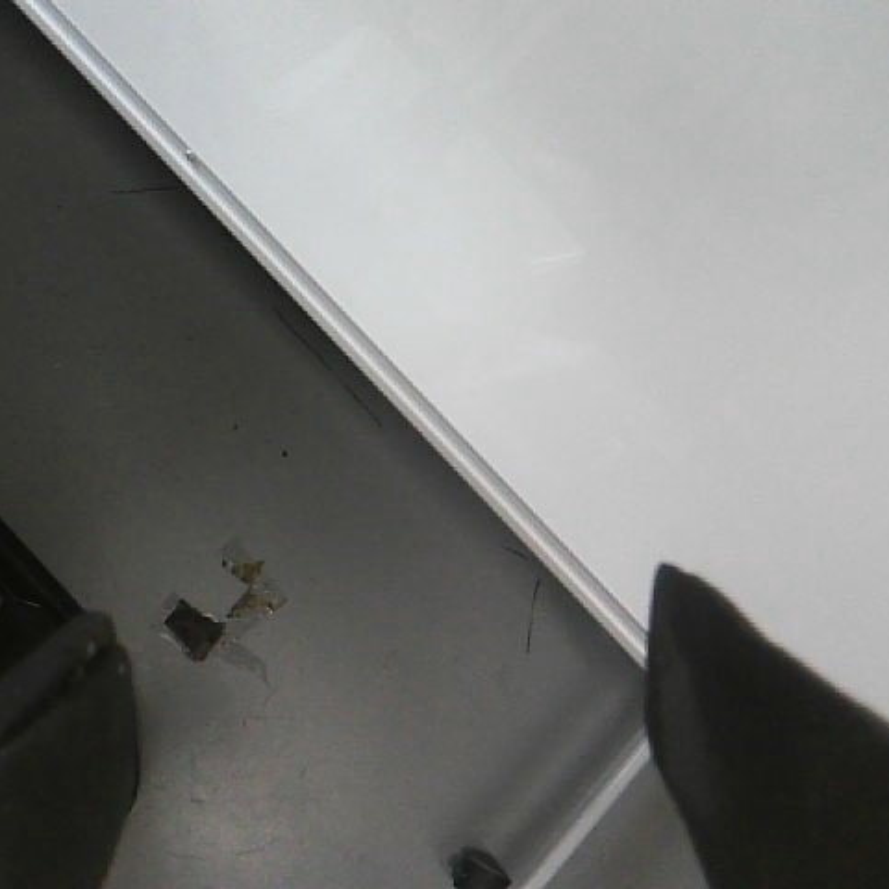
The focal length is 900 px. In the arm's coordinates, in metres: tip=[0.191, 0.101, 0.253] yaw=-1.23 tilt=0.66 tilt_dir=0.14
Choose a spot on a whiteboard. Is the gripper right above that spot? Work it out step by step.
Whiteboard: at (645, 250)
Where the gripper would land: (261, 696)
Error right in the picture ≈ 0.129 m
Error up in the picture ≈ 0.156 m
Picture right, in the arm's axes = (cos(yaw), sin(yaw)) = (cos(-1.23), sin(-1.23)) = (0.334, -0.942)
Picture up, in the arm's axes = (-sin(yaw), cos(yaw)) = (0.942, 0.334)
Move = error right × picture right + error up × picture up = 0.129 × (0.334, -0.942) + 0.156 × (0.942, 0.334) = (0.190, -0.069) m
Target = tip + move = (0.191, 0.101) + (0.190, -0.069) = (0.381, 0.032) m
Distance to move = √(0.190² + (-0.069)²) = 0.202 m
Lined up (within 0.02 m)? 0.202 ≥ 0.02, so no
